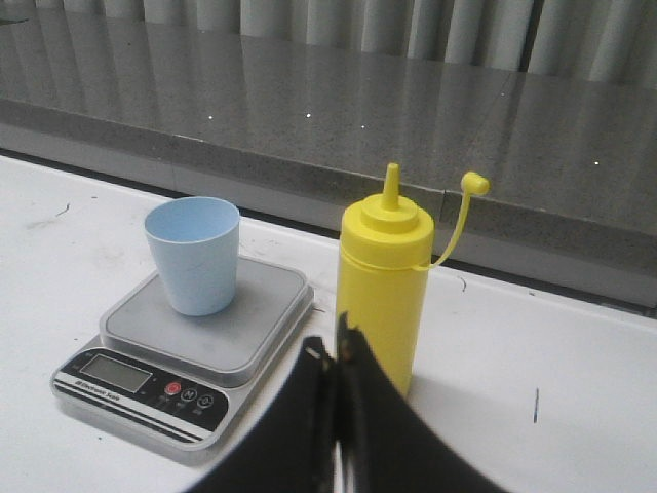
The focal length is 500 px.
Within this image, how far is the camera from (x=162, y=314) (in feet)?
1.42

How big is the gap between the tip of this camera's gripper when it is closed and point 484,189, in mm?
150

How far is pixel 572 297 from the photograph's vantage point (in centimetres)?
54.3

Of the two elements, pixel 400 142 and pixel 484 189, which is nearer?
pixel 484 189

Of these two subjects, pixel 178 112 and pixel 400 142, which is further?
pixel 178 112

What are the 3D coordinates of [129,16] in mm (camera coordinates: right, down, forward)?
(-519, -578, 1355)

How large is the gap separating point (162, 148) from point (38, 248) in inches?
7.43

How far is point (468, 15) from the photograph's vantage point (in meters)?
1.03

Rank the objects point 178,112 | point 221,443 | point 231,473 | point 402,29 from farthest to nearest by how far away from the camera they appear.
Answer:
1. point 402,29
2. point 178,112
3. point 221,443
4. point 231,473

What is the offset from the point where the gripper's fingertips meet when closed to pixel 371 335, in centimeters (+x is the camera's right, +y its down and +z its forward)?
(2.7, 3.4, 21.6)

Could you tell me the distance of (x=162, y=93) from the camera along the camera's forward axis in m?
0.79

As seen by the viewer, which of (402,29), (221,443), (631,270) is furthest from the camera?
(402,29)

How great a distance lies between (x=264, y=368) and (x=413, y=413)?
1.121 ft

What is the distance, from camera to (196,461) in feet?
1.17

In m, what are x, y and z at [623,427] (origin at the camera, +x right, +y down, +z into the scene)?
(0.232, 0.150, 0.396)

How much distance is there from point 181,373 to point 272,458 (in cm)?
35.2

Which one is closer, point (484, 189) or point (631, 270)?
point (484, 189)

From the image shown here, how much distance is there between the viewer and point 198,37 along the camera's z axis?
1.18 metres

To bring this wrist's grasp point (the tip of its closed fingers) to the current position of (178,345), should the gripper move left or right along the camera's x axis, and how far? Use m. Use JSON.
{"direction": "left", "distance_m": 0.120}

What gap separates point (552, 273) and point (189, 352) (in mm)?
379

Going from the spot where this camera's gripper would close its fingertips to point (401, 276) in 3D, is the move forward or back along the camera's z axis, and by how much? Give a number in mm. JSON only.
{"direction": "forward", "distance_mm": 190}

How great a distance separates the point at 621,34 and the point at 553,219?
647mm

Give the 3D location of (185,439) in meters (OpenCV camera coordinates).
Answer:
(-0.096, 0.139, 0.348)

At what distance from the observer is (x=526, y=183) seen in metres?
0.56

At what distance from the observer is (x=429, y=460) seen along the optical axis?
67mm

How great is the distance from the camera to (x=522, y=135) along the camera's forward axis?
694mm

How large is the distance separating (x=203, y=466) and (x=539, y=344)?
314mm
